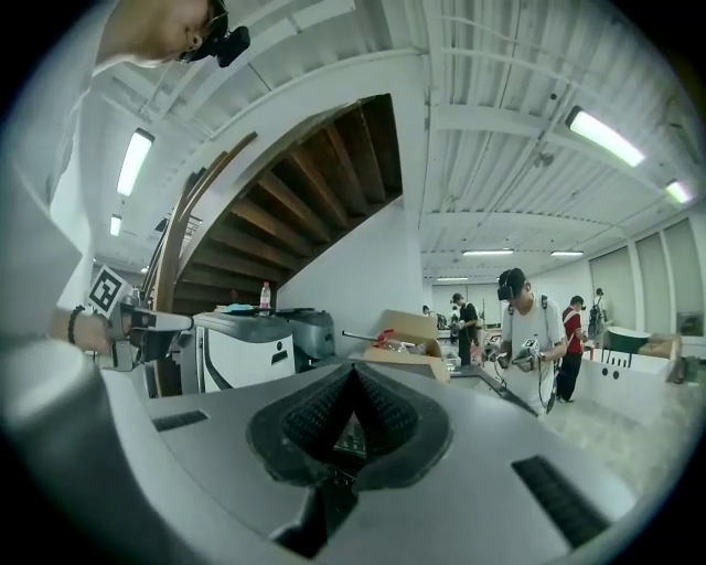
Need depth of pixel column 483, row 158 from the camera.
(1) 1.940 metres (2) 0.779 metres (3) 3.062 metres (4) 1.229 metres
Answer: 4
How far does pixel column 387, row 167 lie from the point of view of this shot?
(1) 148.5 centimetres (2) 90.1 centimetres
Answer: 1
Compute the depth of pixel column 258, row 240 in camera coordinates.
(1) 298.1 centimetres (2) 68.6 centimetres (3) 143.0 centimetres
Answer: 3
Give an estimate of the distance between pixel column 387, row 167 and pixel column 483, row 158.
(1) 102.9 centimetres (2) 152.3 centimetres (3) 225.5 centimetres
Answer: 1
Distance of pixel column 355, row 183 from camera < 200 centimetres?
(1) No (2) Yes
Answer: 2
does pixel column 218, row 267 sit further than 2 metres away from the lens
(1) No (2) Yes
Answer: 1
